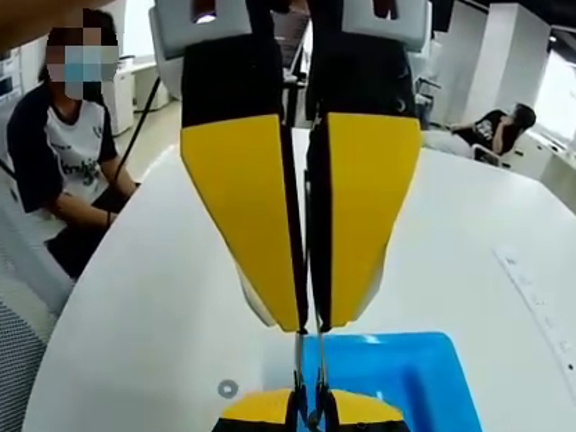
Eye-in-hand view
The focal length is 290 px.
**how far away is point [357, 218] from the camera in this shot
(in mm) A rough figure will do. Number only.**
60

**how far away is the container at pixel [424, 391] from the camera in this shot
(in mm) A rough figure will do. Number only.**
189

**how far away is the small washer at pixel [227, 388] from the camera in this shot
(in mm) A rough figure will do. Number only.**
196

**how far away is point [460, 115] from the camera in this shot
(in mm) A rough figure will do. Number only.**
3856

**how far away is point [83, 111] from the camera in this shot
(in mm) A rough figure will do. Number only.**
663

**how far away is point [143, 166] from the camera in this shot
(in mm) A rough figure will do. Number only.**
2229

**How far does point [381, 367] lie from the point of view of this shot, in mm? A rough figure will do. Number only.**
207

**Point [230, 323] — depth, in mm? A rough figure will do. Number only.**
249

